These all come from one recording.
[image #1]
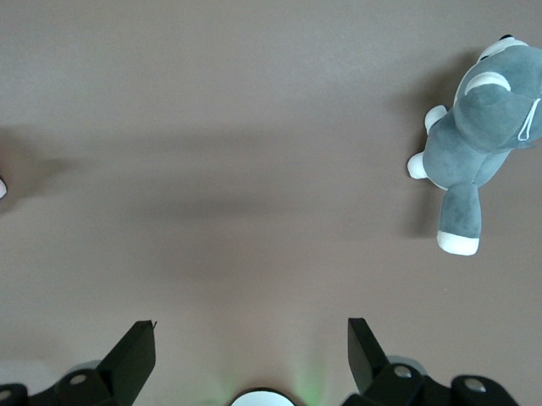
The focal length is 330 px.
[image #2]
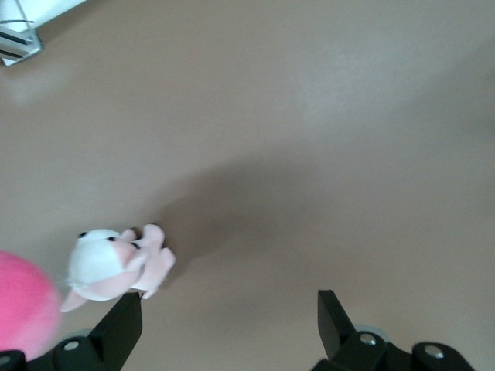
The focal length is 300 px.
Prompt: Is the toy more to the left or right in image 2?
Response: Left

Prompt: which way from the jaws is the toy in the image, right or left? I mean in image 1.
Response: Right

